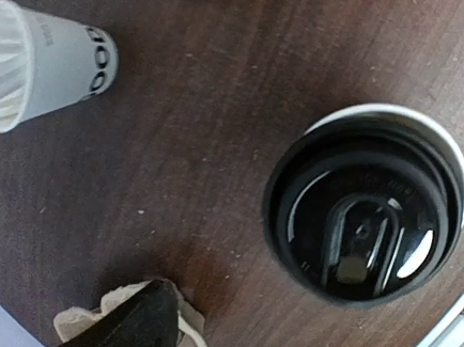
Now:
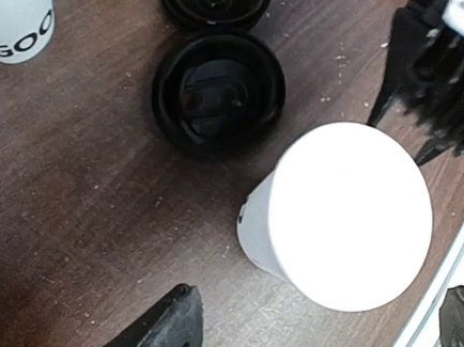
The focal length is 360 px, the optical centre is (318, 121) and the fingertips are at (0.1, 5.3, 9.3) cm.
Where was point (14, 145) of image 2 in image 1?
[136, 151]
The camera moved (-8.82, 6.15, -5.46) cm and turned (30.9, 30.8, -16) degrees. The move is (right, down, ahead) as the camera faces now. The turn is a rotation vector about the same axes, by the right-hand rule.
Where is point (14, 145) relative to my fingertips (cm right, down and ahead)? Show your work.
Same point in image 1: (136, 151)
Lens distortion: too large to triangulate
Estimated depth ≈ 18.3 cm
Right of the camera ≈ -20.6 cm
Down from the camera ≈ 1.6 cm
From the fingertips = (right, down, depth) - fingertips = (-20.6, 1.6, 18.3) - (0.1, 5.3, 9.3) = (-20.7, -3.7, 9.0) cm
If I closed now, would that point be between the fingertips? no
